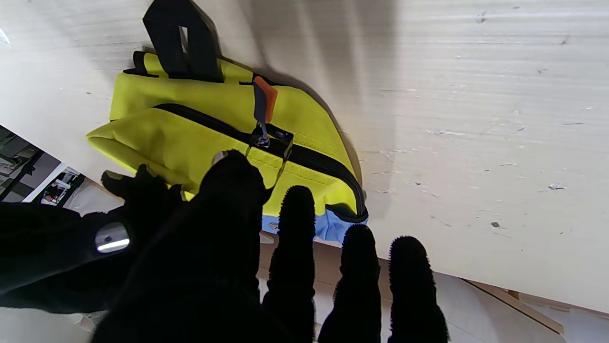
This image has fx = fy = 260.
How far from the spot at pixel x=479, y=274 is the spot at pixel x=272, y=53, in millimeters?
About 526 mm
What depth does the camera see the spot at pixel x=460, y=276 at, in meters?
About 0.524 m
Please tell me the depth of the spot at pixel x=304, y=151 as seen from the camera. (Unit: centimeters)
About 21.9 cm
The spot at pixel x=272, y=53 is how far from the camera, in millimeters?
About 200 mm
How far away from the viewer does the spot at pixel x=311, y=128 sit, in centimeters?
About 21.9 cm
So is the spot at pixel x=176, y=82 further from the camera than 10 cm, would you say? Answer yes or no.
Yes
